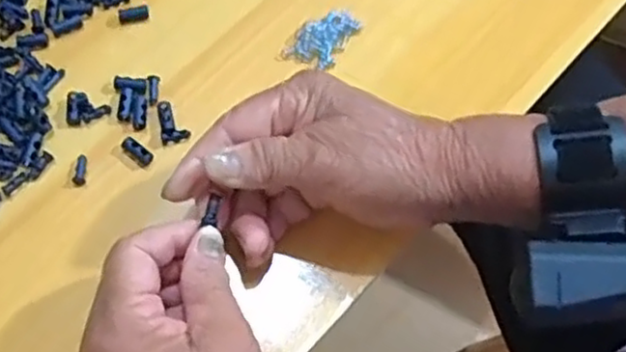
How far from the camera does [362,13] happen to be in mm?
446

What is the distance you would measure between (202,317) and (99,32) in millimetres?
210

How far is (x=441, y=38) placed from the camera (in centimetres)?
44.3

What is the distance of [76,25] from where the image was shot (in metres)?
0.421

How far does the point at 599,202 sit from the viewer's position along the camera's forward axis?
0.319 metres

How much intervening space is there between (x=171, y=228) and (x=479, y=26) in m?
0.234

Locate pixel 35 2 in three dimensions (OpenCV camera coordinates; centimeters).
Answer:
(-16.9, -10.6, 42.2)

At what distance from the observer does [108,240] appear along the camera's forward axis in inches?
14.55

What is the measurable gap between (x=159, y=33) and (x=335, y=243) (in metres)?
0.170

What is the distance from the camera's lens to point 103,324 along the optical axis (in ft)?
0.953

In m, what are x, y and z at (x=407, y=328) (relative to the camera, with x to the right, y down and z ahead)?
(0.112, 0.184, 0.862)

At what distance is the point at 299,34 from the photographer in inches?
16.99

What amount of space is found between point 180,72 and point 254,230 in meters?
0.125

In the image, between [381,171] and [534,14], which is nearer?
[381,171]

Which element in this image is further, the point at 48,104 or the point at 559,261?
the point at 48,104

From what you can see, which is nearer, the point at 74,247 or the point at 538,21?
the point at 74,247

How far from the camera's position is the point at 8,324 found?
0.348m

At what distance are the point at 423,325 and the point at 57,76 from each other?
0.590 metres

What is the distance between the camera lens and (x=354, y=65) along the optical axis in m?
0.433

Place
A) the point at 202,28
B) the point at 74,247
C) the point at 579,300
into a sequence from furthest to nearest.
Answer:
the point at 202,28 > the point at 74,247 > the point at 579,300

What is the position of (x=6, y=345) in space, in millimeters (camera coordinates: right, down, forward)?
(-155, 86, 344)

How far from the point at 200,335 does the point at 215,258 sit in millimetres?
40

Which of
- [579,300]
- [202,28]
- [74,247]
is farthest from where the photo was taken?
[202,28]
